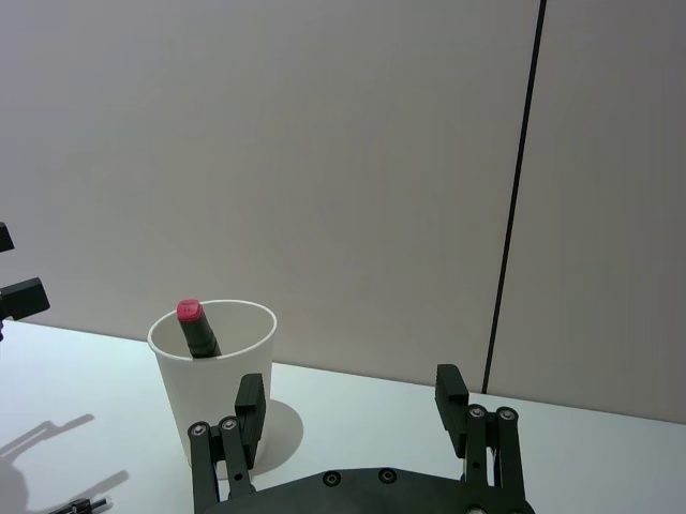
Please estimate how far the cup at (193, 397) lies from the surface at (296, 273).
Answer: 18.0 centimetres
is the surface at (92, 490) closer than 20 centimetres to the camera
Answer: no
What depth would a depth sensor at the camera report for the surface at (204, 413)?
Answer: 28.2 centimetres
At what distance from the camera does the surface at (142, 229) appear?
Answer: 45.4 centimetres
